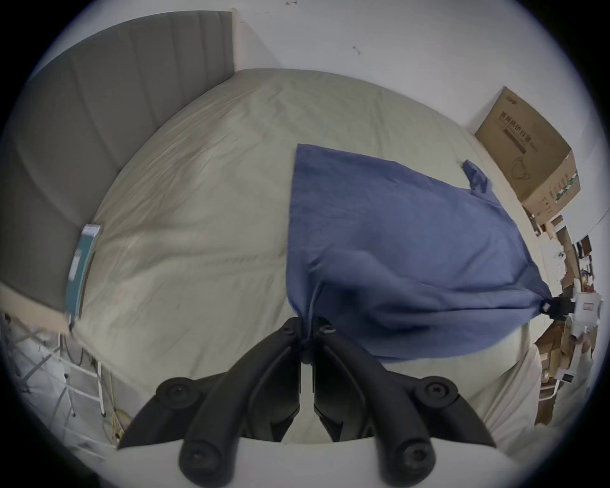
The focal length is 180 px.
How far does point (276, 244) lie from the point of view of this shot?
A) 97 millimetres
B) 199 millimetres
B
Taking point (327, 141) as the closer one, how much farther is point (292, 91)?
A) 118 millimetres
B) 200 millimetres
A
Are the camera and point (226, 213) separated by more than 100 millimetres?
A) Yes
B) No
A
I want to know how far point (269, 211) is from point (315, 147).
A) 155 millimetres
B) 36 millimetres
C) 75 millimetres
A
